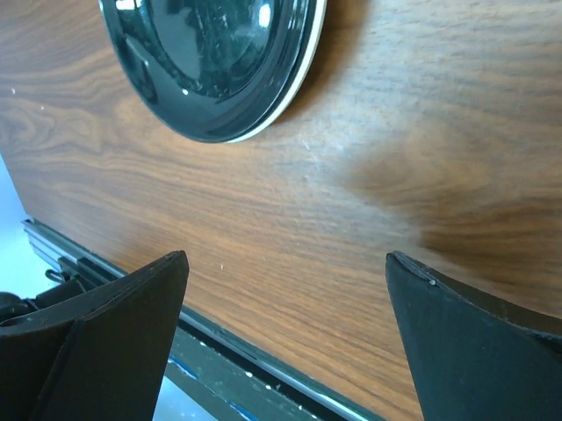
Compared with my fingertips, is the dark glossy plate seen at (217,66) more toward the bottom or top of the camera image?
top
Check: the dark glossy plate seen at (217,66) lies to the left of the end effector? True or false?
true
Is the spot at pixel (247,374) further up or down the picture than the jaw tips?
down
